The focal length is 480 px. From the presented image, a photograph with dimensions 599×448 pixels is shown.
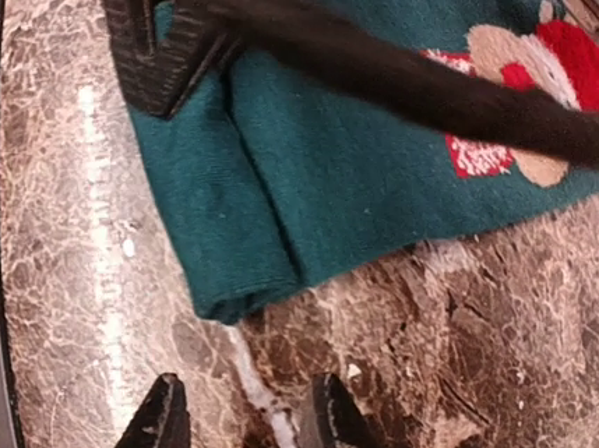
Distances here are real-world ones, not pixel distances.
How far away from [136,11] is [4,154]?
6.5cm

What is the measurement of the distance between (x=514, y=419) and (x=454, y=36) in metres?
0.123

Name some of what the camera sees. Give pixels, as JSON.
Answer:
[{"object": "black cable", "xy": [394, 62]}]

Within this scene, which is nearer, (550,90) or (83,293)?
(83,293)

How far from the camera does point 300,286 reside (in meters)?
0.122

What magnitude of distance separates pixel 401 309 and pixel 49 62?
0.134m

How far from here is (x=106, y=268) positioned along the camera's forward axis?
12.6 cm

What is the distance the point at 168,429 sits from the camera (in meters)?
0.060

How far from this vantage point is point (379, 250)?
0.127 meters

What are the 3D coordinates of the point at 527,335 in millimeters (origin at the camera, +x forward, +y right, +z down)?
(133, 70, 33)

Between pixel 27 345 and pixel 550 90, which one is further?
pixel 550 90

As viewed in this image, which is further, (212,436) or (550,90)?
(550,90)

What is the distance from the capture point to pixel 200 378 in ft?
0.404

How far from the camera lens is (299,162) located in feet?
0.406

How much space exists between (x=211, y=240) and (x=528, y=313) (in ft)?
0.320

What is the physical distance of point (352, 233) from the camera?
0.410 feet

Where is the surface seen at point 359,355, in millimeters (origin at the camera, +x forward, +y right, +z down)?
(128, 17, 36)

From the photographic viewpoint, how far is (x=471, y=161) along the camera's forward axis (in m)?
0.138
